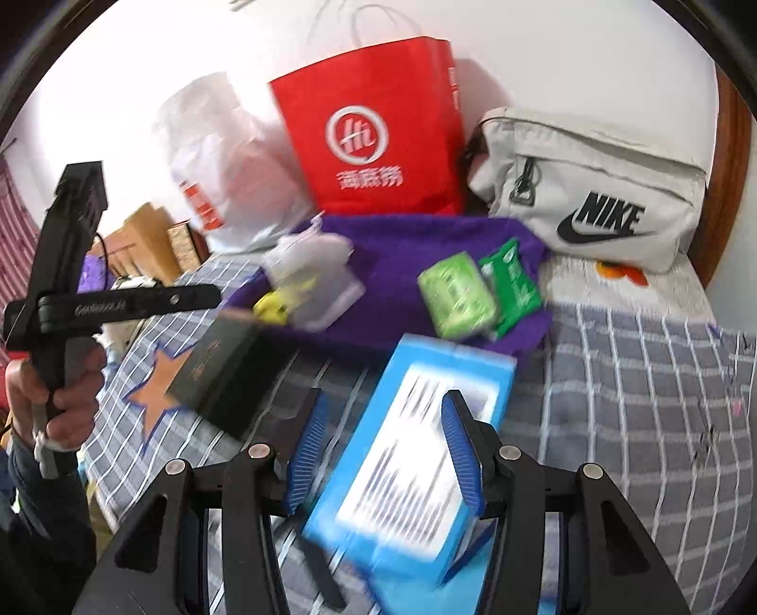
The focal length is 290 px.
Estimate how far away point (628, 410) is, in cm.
18.3
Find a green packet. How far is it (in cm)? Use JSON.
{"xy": [461, 304], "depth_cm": 25.9}
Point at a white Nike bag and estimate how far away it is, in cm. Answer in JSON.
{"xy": [597, 190], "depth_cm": 24.2}
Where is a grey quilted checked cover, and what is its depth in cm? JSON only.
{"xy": [603, 400], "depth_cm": 19.3}
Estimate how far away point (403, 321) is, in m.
0.302
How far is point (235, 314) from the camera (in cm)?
28.1
